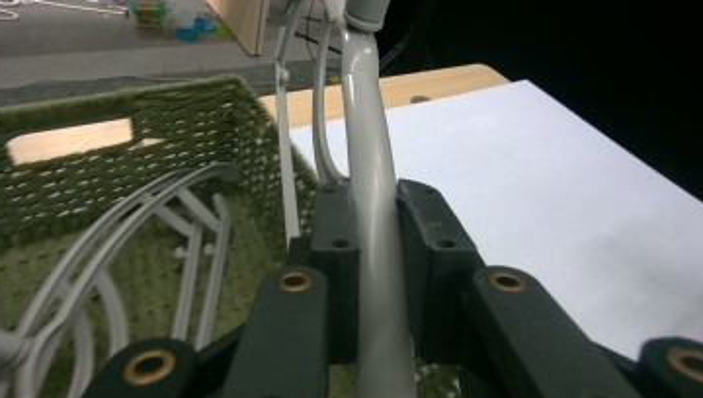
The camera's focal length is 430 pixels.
How far is the basket @ (x=73, y=190) from me, looking through this camera in metres? Roughly is fine.
Approximately 0.3 m
Estimate how far from the lens the spot at (x=36, y=96) is. Report lengths in metres. Roughly is fine.
Approximately 1.3 m
what is distance between the spot at (x=702, y=125) and the basket @ (x=73, y=190)
Report lengths in metres. Roughly is fine.
Approximately 1.2 m
How far is the spot at (x=157, y=45) from where the picture was taken in metres? Roughly is fine.
Approximately 1.7 m
Could you figure out which of the spot at (x=153, y=34) and the spot at (x=702, y=125) is farther away?
The spot at (x=153, y=34)
camera to the spot at (x=245, y=231) distance pls
Report lengths in metres. Roughly is fine.
Approximately 0.4 m
